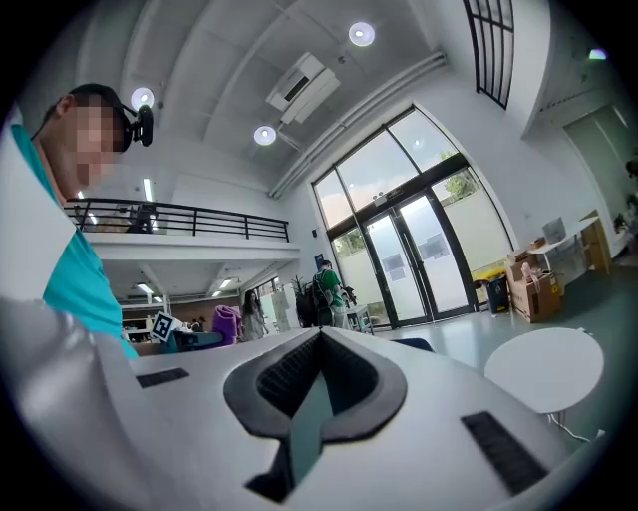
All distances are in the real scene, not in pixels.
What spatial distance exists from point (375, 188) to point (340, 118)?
73.59 inches

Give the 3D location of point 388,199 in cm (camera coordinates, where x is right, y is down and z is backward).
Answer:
(139.7, -116.3, -294.8)

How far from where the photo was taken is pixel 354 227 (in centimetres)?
351.3

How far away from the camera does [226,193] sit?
142.45 inches

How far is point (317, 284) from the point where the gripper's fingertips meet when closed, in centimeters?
231.1

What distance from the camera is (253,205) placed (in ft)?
13.68

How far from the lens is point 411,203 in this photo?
105.91 inches

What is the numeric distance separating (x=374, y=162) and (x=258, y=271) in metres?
5.35

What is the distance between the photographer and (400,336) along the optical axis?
7.725 feet

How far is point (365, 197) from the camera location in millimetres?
3375

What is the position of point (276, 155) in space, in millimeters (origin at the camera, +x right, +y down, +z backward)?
(-1497, -3242, -4330)

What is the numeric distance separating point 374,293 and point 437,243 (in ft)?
5.46

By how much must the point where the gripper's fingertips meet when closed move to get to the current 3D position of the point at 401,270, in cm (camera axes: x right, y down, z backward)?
(160.0, 29.0, -273.0)

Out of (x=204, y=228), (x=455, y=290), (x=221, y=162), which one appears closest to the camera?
(x=455, y=290)

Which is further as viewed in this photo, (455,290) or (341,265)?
(341,265)

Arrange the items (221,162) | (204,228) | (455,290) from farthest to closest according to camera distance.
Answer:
(221,162) > (204,228) > (455,290)

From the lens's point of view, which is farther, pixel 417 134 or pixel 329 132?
pixel 329 132

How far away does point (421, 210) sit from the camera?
2567 mm

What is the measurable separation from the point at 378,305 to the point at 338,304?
4.454 feet

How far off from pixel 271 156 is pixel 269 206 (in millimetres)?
1683

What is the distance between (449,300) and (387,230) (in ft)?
6.04

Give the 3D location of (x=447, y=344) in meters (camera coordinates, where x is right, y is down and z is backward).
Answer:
(1.657, 1.206, -1.481)

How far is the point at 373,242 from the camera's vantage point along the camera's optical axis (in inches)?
127.99

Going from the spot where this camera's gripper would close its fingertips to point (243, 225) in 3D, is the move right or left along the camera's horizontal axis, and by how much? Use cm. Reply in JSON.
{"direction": "left", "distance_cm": 207.9}

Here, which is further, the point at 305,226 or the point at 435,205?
the point at 305,226

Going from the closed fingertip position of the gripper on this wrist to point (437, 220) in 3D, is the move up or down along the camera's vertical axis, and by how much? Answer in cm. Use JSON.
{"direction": "up", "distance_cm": 68.2}

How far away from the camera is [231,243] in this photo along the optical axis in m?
3.08
